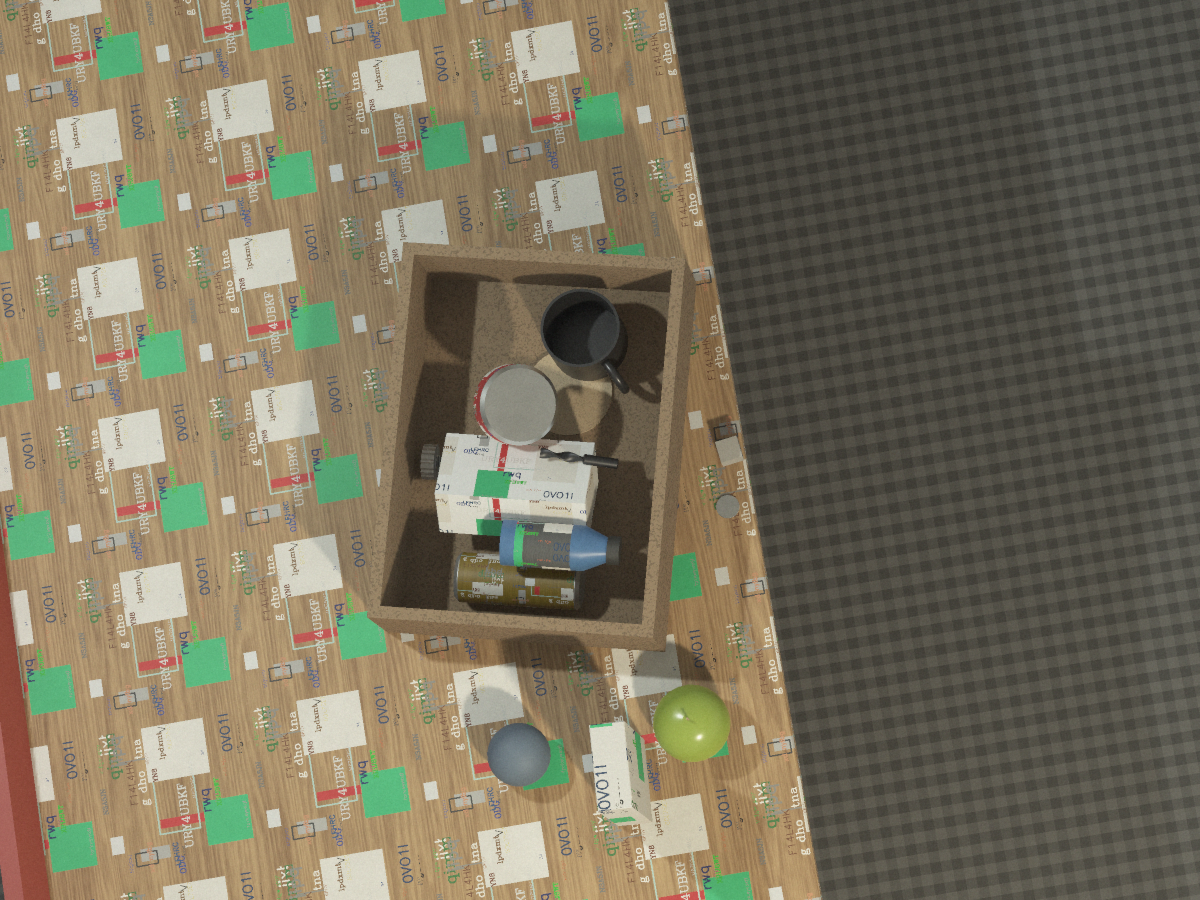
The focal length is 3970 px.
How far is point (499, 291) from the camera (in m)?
4.282
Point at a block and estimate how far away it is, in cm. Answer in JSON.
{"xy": [729, 451], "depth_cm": 420.0}
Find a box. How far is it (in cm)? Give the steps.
Pixel: (512, 484)
Endpoints: (437, 482), (596, 492)
Apparent span = √((596 − 437)² + (492 − 482)²) = 159 px
Physical span ≈ 16.6 cm
Distance from the camera = focal length × physical span ÷ apparent span = 3970 × 16.6 ÷ 159 = 414.5 cm
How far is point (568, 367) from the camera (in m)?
4.187
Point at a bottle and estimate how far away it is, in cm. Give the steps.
Pixel: (556, 546)
Endpoints: (500, 542), (621, 551)
Apparent span = √((621 − 500)² + (551 − 542)²) = 121 px
Physical span ≈ 12.6 cm
Distance from the camera = focal length × physical span ÷ apparent span = 3970 × 12.6 ÷ 121 = 413.4 cm
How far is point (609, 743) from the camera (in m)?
3.999
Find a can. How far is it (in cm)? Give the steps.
Pixel: (515, 404)
Endpoints: (473, 405), (557, 405)
Apparent span = 557 − 473 = 84 px
Physical span ≈ 8.9 cm
Distance from the camera = focal length × physical span ÷ apparent span = 3970 × 8.9 ÷ 84 = 420.6 cm
